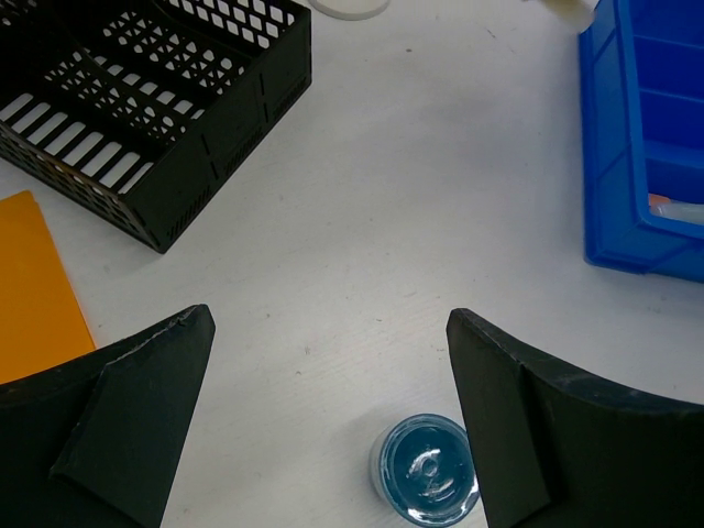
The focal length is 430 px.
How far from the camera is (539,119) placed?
0.48 meters

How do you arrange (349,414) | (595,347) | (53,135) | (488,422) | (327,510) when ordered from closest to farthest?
(488,422), (327,510), (349,414), (595,347), (53,135)

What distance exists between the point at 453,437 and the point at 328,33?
0.47m

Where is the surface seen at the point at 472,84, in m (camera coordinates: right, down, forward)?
(0.148, -0.211, 0.492)

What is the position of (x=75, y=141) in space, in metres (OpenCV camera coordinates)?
(-0.266, -0.126, 0.423)

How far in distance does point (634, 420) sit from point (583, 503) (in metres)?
0.02

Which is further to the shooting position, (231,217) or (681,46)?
(681,46)

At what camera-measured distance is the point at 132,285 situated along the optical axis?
371mm

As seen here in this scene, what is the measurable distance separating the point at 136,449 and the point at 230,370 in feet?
0.84

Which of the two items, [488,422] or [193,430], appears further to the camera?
[193,430]

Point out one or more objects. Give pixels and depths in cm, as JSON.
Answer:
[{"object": "jar", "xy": [429, 475], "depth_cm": 25.6}, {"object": "rack", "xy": [143, 99], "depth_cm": 35.7}]

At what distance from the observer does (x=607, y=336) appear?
37.6cm

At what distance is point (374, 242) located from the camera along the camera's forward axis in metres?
0.40

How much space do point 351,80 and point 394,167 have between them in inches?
4.93

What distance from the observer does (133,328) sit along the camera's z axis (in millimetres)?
356

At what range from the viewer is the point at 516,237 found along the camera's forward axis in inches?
16.24

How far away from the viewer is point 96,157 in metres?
0.42

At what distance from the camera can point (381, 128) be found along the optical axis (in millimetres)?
457
